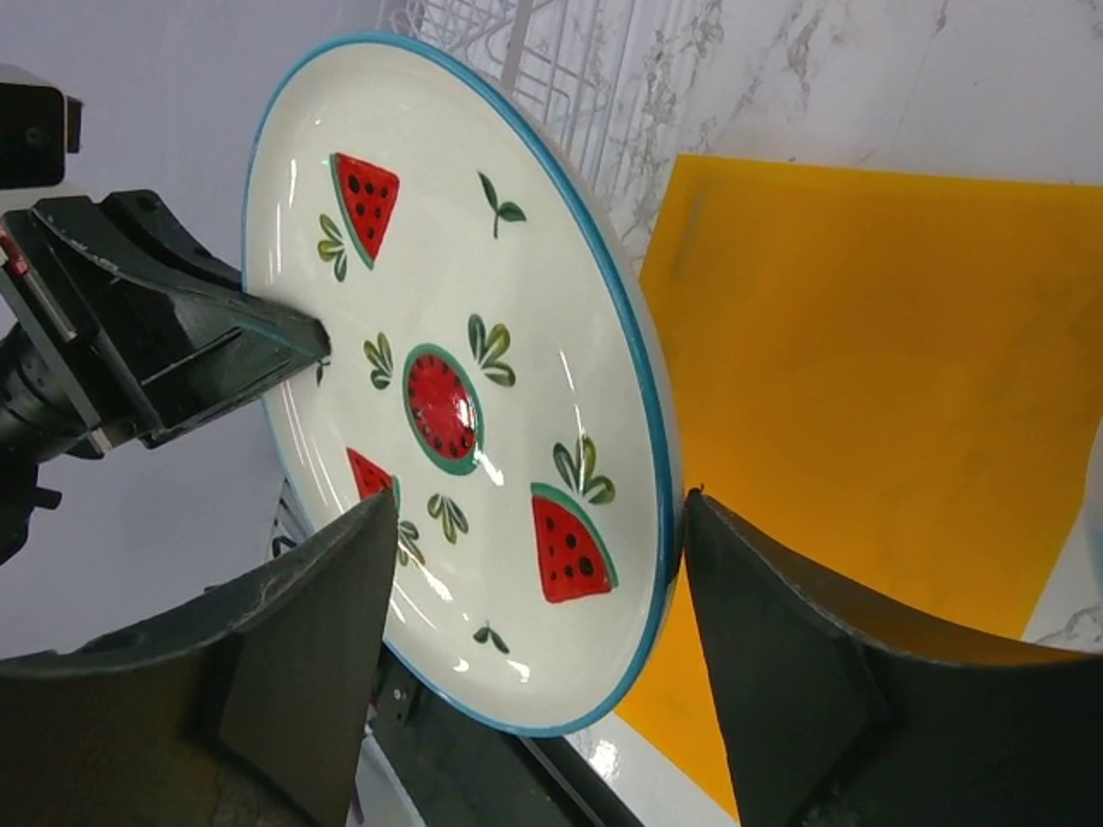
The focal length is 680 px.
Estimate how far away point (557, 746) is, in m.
0.434
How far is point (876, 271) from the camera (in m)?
0.307
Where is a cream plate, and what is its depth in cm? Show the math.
Position in the image: (492, 379)
Edges: (349, 40), (578, 727)
Span in pixels = sqrt((578 - 349)^2 + (727 - 40)^2) = 724 px
Physical span: about 19.0 cm
Distance from the camera = focal length * physical span / span in pixels = 680 * 19.0 / 724 = 17.8 cm
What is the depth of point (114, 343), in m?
0.260
